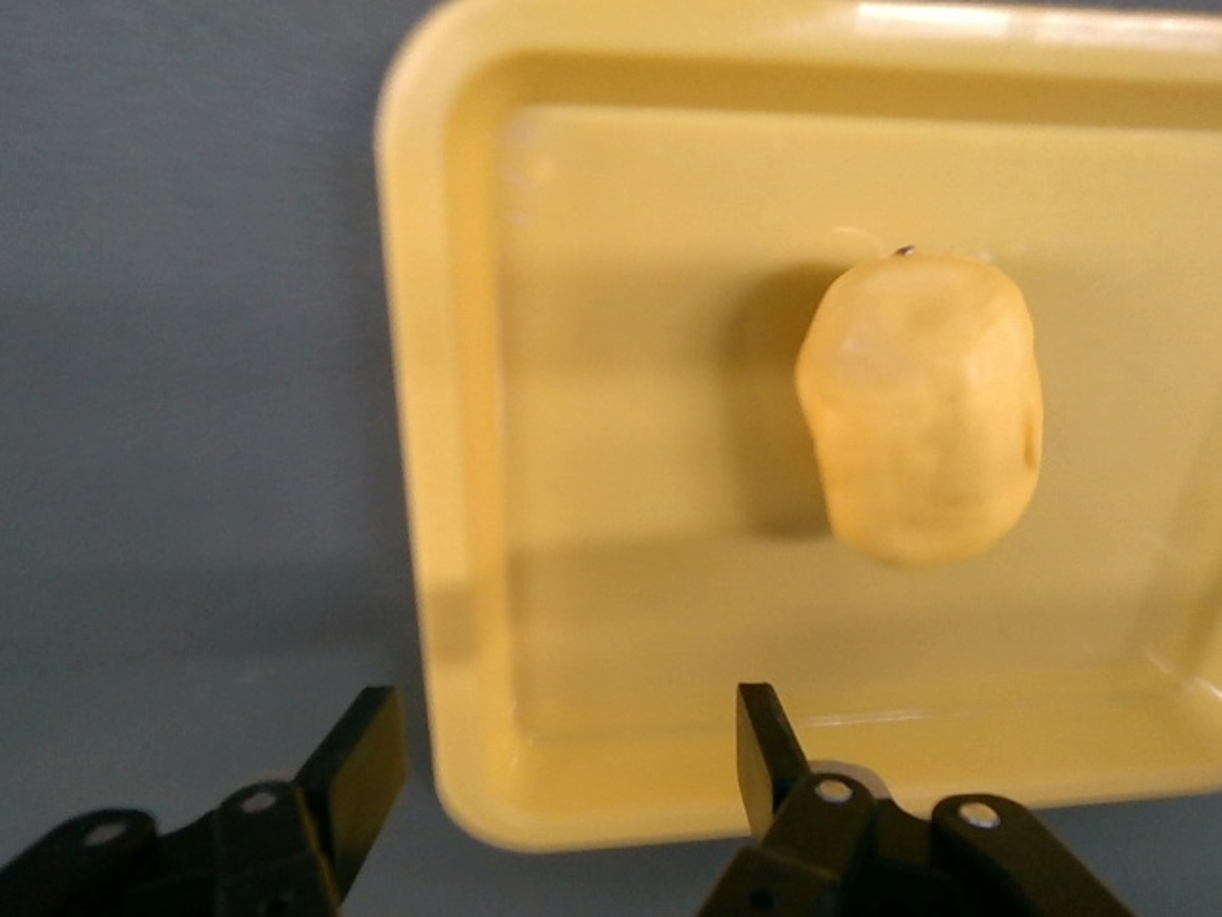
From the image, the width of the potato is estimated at 5.7 cm.
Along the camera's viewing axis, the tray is 19.9 cm out.
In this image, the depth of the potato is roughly 17.9 cm.
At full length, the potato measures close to 8.3 cm.
